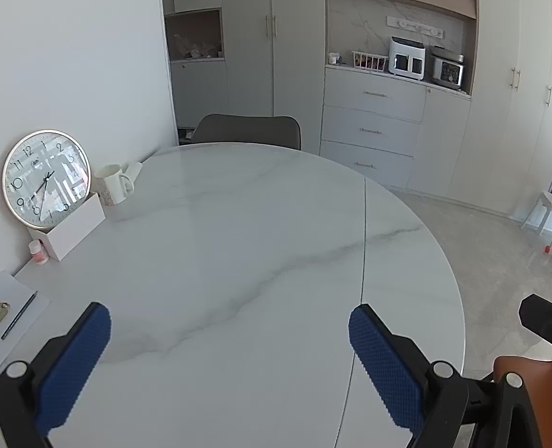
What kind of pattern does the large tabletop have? It has soft grey, marble-like veins running across a pale surface.
what is the distance from camera to the surface at (410, 115) minus the distance to the white marble round table @ (234, 223)
Reply in plain English. The range offset of the surface at (410, 115) beyond the white marble round table @ (234, 223) is 1297 millimetres.
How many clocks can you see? There is one clock.
The surface at (140, 118) or the grey chair @ (248, 130), which one's closer? Reply in plain English. Of the two, the grey chair @ (248, 130) and the surface at (140, 118), the one nearest the camera is the surface at (140, 118).
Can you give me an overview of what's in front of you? I'm looking over a big pale table, with a round clock, a mug and a few small items along its left side next to a wall. A dark chair back shows at the far edge, and behind it are light cabinets with drawers and a counter holding some appliances. My two blue-padded gripper fingers are in the foreground.
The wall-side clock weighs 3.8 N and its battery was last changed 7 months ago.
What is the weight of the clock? 3.8 N
Work out how far the white box @ (73, 228) is from the camera's viewpoint. Reply in plain English. The white box @ (73, 228) sits 614 millimetres from the camera.
Between the white mug @ (112, 184) and the small pink bottle @ (38, 252), which is nearer the lens? Reply in plain English. Measured from the camera, the closer of the small pink bottle @ (38, 252) and the white mug @ (112, 184) is the small pink bottle.
